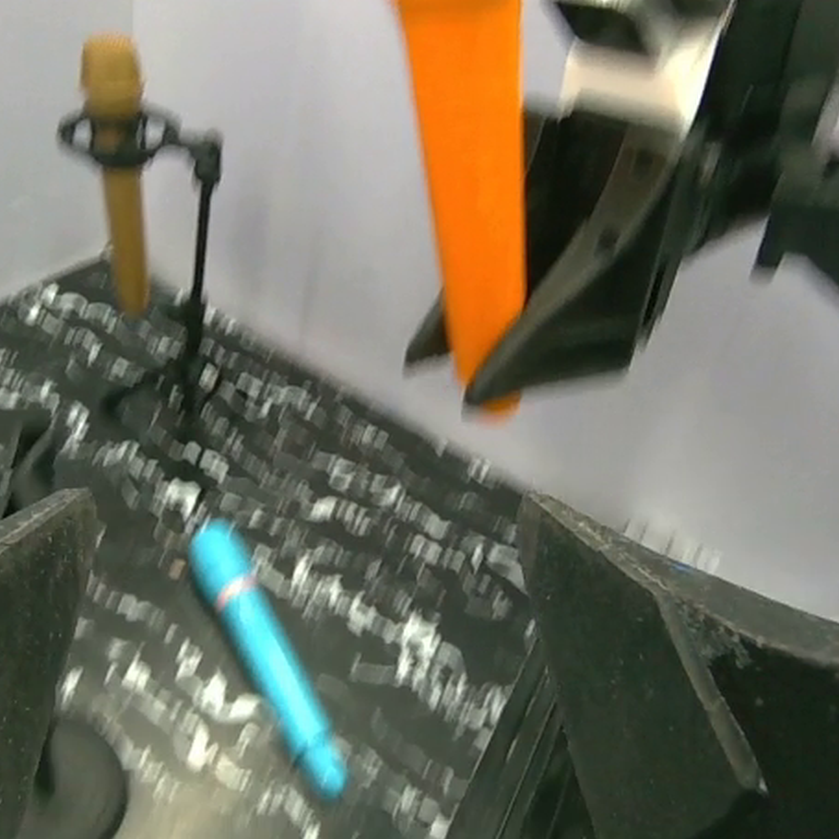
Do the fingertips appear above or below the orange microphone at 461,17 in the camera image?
below
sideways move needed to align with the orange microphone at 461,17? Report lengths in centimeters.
4.3 centimeters to the right
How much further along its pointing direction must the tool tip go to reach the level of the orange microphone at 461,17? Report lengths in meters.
0.133 meters
